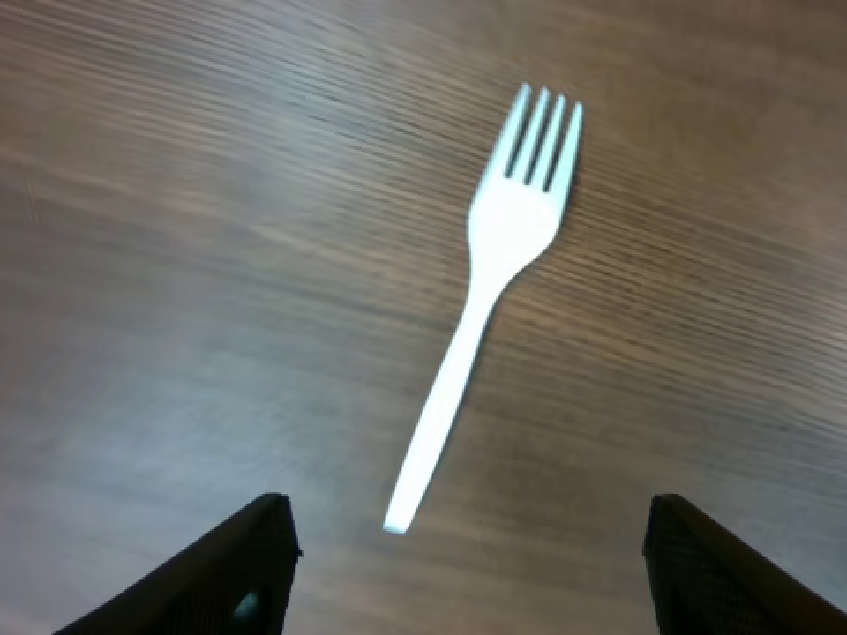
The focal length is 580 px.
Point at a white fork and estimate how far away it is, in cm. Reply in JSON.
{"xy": [523, 187], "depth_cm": 17.5}
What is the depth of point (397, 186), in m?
0.190
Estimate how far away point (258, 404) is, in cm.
21.1
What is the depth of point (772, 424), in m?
0.214
